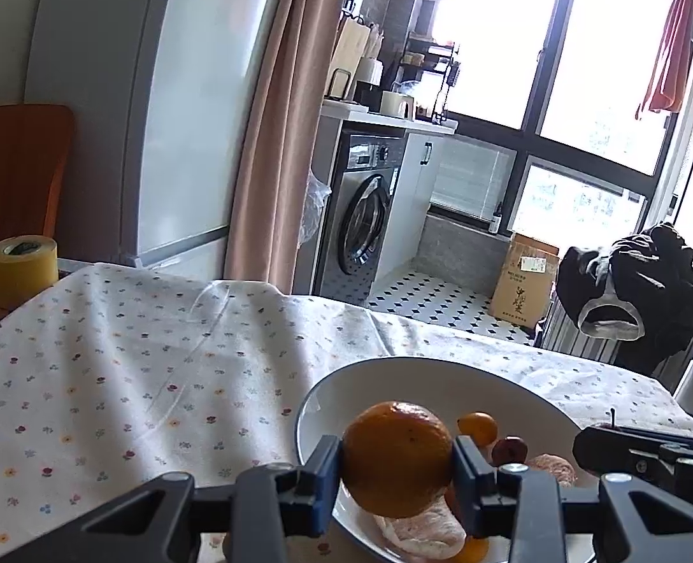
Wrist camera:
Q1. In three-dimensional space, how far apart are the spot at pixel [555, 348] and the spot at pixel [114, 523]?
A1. 1314 mm.

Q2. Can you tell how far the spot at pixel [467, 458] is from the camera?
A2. 116 mm.

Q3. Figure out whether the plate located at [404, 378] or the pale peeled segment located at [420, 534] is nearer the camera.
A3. The pale peeled segment.

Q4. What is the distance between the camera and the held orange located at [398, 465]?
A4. 124 mm.

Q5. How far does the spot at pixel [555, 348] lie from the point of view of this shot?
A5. 1222 mm.

